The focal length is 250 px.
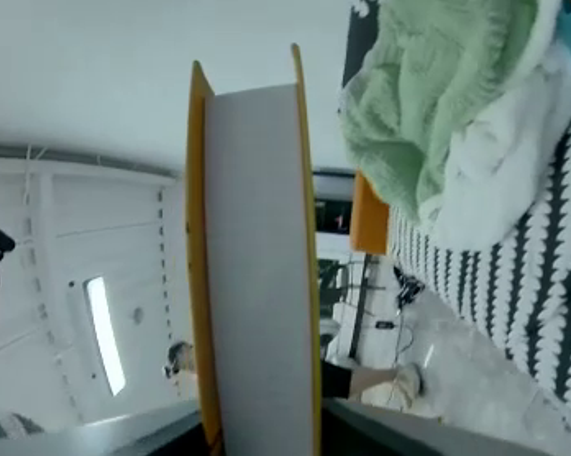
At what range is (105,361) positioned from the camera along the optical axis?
1679 mm

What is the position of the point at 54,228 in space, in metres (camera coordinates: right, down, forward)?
(-1.919, -0.089, 1.655)

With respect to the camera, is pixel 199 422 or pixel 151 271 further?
pixel 151 271

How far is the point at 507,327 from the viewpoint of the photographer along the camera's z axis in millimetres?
297

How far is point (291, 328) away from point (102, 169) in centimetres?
256.5

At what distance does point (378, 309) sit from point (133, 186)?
3010 mm

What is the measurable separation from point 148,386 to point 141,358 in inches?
18.50

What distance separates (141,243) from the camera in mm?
2833

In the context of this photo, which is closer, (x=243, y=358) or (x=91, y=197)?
(x=243, y=358)

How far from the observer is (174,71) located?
2.753 ft

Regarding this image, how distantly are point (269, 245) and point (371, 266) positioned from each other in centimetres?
280.0

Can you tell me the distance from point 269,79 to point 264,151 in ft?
3.243

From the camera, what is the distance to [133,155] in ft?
6.658

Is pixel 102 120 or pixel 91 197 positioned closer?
pixel 102 120

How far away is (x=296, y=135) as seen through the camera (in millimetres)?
91

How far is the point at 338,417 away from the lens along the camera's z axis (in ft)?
0.228

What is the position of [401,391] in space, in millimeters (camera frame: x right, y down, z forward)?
(709, 947, 1194)

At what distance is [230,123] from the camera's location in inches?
3.72

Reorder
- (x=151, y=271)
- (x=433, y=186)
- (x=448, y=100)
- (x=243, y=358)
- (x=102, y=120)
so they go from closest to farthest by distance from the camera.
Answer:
(x=243, y=358)
(x=448, y=100)
(x=433, y=186)
(x=102, y=120)
(x=151, y=271)

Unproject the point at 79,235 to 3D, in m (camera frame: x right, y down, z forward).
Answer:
(-1.885, -0.015, 1.915)

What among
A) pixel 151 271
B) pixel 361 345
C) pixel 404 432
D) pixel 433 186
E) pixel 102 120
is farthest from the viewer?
pixel 151 271

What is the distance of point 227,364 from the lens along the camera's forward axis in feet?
0.265

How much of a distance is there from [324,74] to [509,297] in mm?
855
